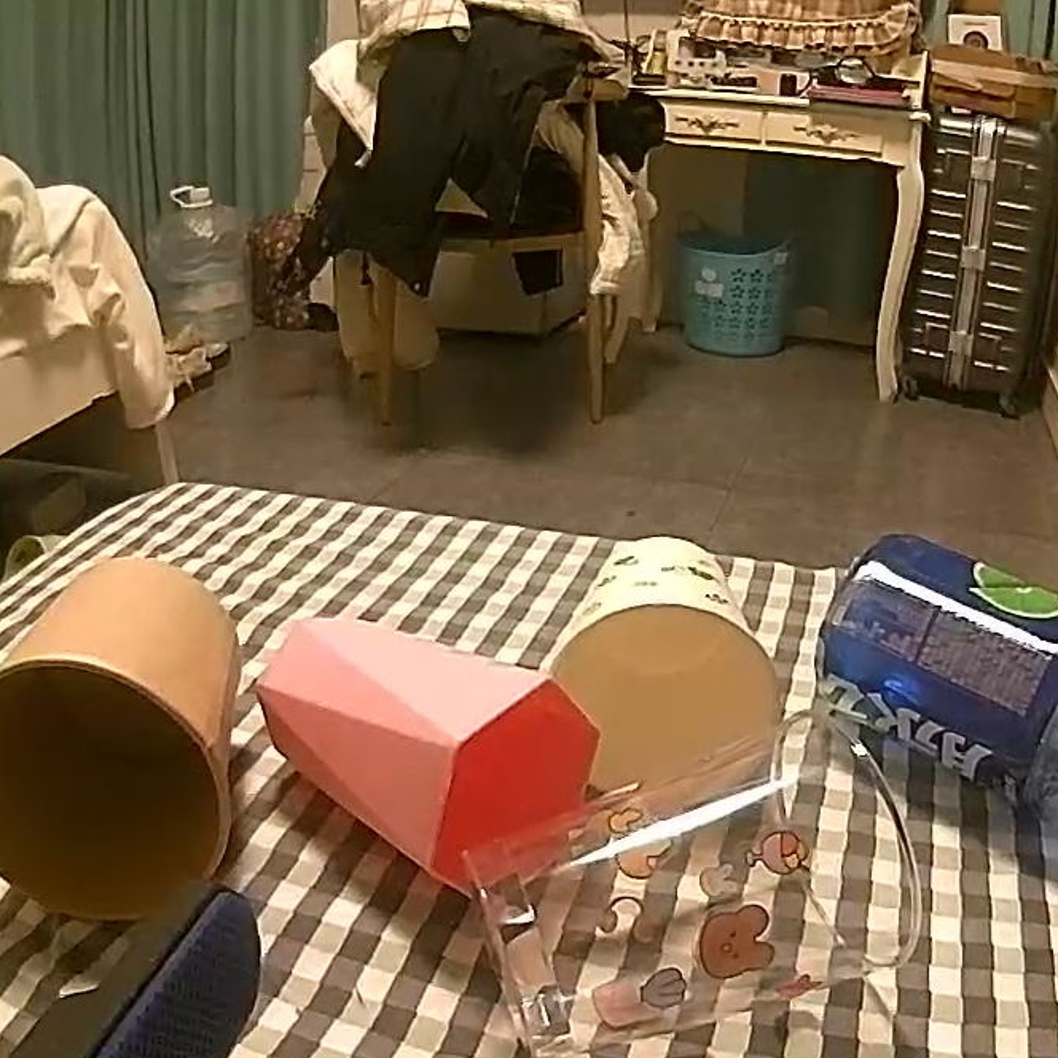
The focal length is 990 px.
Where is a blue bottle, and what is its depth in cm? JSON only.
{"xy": [952, 657], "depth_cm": 30.6}
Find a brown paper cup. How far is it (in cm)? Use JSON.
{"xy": [83, 759], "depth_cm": 27.8}
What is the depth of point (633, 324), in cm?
269.0
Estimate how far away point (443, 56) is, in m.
1.433
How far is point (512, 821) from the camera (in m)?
0.262
